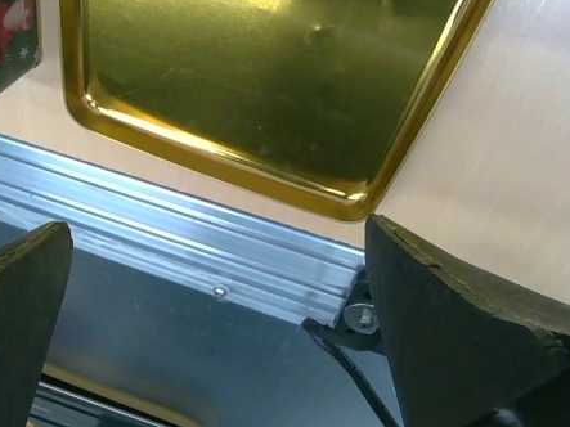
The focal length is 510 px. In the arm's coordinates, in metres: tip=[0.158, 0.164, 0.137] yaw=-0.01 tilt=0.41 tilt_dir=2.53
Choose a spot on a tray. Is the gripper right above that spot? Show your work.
Tray: at (273, 12)
Spot straight below the gripper: (305, 64)
Error right in the picture: about -0.015 m
Error up in the picture: about 0.024 m
Picture right, in the arm's axes = (cos(yaw), sin(yaw)) = (cos(-0.01), sin(-0.01)) = (1.000, -0.010)
Picture up, in the arm's axes = (-sin(yaw), cos(yaw)) = (0.010, 1.000)
Move = error right * picture right + error up * picture up = -0.015 * (1.000, -0.010) + 0.024 * (0.010, 1.000) = (-0.015, 0.024) m
Target = tip + move = (0.158, 0.164) + (-0.015, 0.024) = (0.143, 0.188) m
Length of the move = sqrt((-0.015)^2 + 0.024^2) = 0.028 m
Lined up (within 0.02 m)? 0.028 >= 0.02, so no
